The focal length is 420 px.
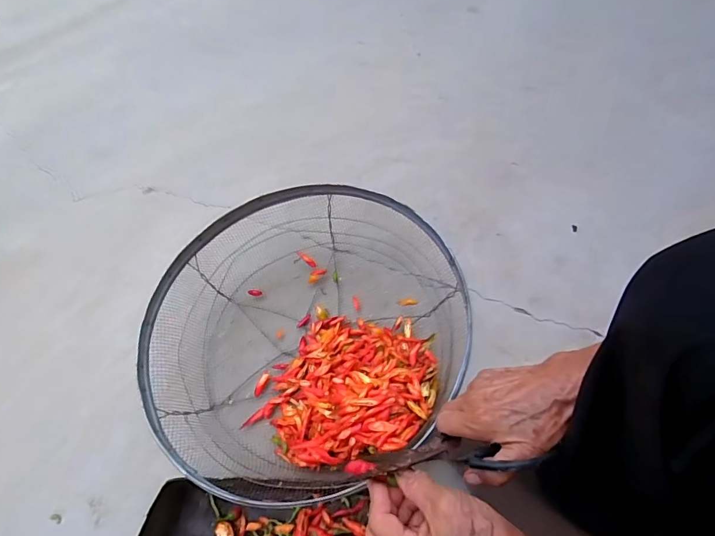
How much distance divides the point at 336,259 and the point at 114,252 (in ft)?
1.437

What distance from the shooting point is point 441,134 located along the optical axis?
2.981 feet

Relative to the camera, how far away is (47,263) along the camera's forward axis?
81.4 cm

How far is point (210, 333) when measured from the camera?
2.253ft

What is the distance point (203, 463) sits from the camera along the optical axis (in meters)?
0.527

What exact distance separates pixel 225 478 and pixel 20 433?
35.2 centimetres

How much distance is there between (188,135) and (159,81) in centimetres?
22.8

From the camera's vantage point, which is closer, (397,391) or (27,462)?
(397,391)

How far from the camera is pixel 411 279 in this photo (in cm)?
69.9

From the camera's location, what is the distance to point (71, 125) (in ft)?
3.378

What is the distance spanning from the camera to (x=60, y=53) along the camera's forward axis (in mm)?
1282

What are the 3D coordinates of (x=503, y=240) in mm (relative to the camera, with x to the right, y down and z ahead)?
(258, -49, 733)

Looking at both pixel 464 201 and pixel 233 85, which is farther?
pixel 233 85

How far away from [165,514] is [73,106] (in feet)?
3.351

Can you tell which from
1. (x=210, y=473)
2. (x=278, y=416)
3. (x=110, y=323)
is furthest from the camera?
(x=110, y=323)

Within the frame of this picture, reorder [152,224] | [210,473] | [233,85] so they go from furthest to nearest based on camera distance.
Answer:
[233,85]
[152,224]
[210,473]

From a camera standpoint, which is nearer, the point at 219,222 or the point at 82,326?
the point at 219,222

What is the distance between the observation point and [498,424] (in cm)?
35.7

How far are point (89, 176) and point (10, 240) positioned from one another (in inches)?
7.70

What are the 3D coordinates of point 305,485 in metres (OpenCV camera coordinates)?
(-0.063, 0.268, 0.514)

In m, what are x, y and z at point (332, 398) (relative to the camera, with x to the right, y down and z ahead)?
(-0.032, 0.173, 0.552)

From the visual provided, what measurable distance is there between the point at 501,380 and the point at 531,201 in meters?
0.504

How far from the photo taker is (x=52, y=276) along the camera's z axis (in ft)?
2.613
